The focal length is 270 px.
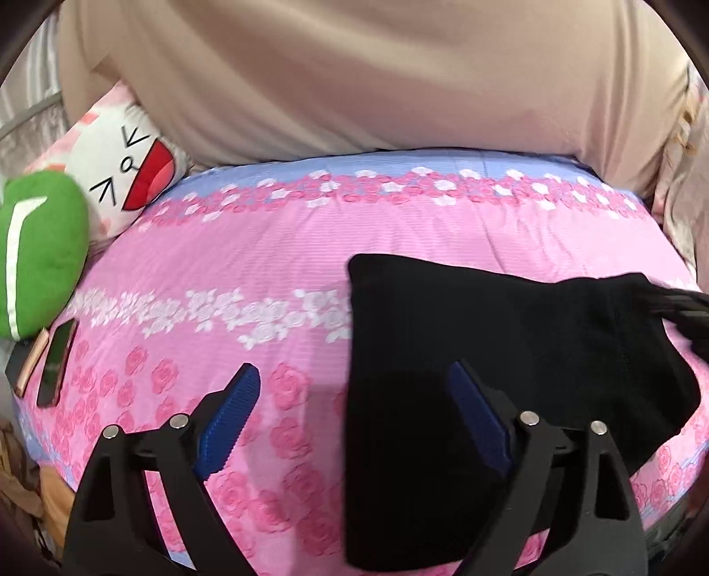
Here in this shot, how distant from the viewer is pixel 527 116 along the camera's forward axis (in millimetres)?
347

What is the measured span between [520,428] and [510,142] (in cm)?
55.9

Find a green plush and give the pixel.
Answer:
(40, 253)

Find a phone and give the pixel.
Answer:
(56, 363)

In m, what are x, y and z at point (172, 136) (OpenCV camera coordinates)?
(-0.440, -0.371, 0.479)

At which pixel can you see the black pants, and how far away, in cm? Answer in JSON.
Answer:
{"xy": [510, 355], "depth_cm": 17.4}

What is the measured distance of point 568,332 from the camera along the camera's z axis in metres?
0.177

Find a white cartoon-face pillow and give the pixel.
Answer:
[129, 173]

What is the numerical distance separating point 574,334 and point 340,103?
0.477 meters

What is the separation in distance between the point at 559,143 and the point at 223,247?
2.196ft

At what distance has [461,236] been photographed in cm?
31.2

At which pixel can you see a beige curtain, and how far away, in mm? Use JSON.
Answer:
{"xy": [355, 80], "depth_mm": 344}

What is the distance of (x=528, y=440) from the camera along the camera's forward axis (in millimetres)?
58

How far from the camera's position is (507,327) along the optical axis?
18.8 centimetres

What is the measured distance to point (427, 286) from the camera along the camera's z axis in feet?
0.710

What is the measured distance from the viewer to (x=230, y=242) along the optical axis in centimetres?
35.3

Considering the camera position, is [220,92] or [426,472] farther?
[220,92]

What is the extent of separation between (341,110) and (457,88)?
20.7cm

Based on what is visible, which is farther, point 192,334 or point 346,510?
point 192,334

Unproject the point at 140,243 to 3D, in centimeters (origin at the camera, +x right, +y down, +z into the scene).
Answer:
(-40.0, -8.4, 39.5)

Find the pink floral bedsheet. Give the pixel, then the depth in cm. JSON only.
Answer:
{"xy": [266, 275], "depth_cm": 29.4}

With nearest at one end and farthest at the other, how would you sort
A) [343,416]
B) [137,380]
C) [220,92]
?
[343,416], [137,380], [220,92]

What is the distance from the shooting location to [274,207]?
0.406m
